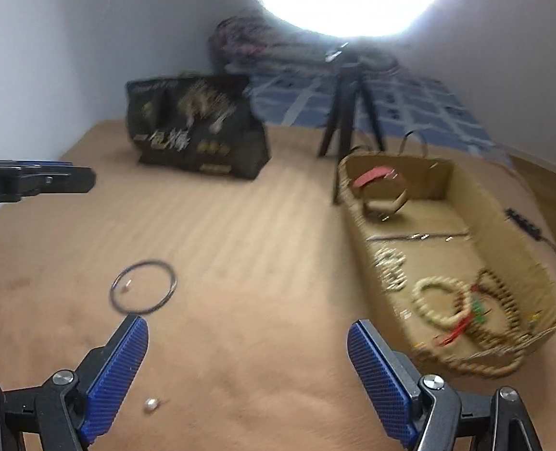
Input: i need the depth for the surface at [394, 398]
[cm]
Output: 7.1 cm
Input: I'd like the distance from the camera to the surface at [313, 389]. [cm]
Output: 19.3 cm
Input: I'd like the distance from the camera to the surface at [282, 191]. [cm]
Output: 39.2 cm
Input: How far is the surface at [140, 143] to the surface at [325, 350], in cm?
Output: 42.9 cm
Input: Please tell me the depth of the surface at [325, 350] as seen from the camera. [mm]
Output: 218 mm
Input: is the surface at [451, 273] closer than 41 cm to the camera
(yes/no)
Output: Yes
